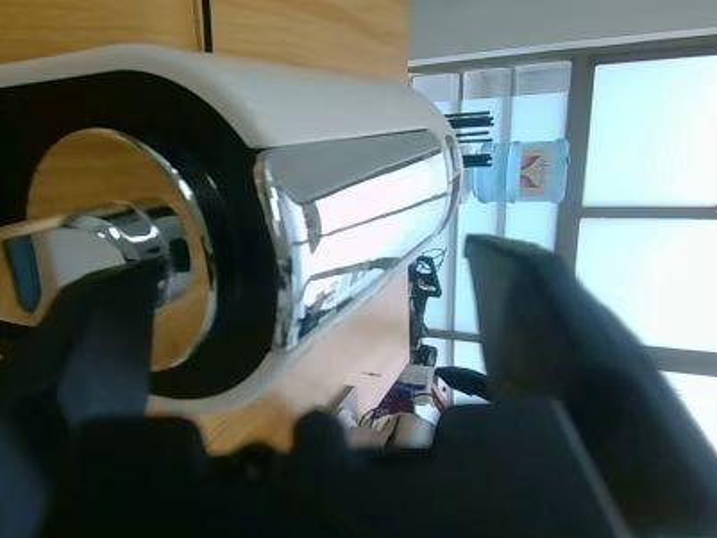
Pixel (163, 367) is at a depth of 14.8 cm.
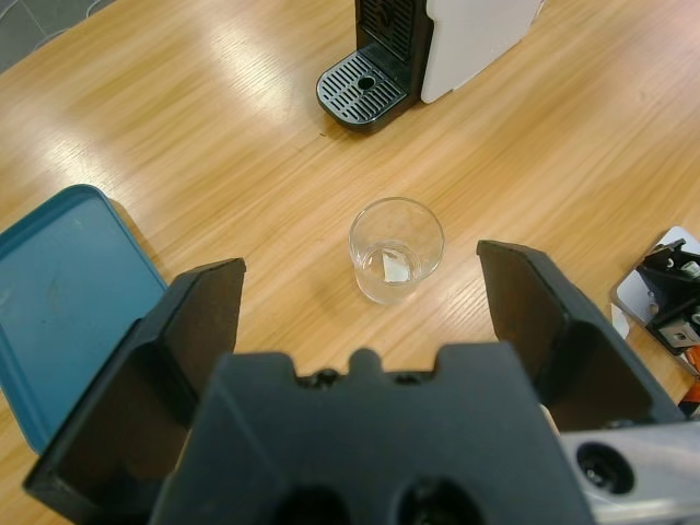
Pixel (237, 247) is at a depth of 33.1 cm.
